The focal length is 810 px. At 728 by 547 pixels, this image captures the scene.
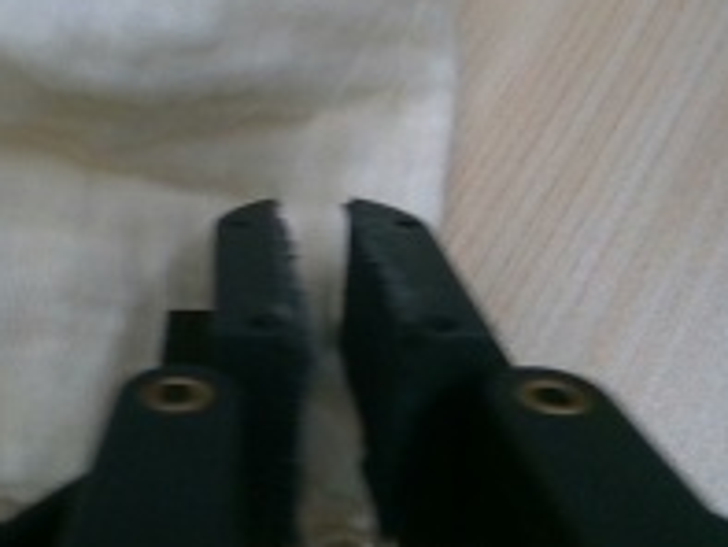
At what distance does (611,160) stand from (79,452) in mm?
93

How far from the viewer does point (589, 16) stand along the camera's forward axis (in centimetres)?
14.5

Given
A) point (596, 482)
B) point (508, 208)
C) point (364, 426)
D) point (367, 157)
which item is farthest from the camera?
point (508, 208)

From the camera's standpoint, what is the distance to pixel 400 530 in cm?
8.1

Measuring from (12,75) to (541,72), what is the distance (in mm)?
90

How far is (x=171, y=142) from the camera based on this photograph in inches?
3.65

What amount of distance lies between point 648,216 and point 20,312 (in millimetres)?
95

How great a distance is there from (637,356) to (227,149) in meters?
0.067

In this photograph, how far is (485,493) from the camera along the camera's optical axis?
0.241 ft

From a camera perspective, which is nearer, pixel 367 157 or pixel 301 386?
pixel 301 386

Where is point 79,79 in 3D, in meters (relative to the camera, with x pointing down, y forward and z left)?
(-0.021, 0.081, 0.030)

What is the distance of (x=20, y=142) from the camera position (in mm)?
85

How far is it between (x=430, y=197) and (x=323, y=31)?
2.7 centimetres

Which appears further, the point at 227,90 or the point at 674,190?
the point at 674,190

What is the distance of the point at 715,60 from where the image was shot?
145 millimetres

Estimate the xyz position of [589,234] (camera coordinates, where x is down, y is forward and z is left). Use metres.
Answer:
(-0.006, 0.129, -0.034)

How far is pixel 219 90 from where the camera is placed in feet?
0.294

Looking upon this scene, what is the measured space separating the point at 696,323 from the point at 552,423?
6.6 cm

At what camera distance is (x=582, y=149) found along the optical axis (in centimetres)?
13.5

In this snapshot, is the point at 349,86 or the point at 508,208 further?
the point at 508,208

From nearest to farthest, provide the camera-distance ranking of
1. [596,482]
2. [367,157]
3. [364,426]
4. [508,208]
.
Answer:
[596,482], [364,426], [367,157], [508,208]

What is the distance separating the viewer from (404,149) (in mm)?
108

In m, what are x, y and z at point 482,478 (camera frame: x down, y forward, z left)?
(0.018, 0.074, -0.010)
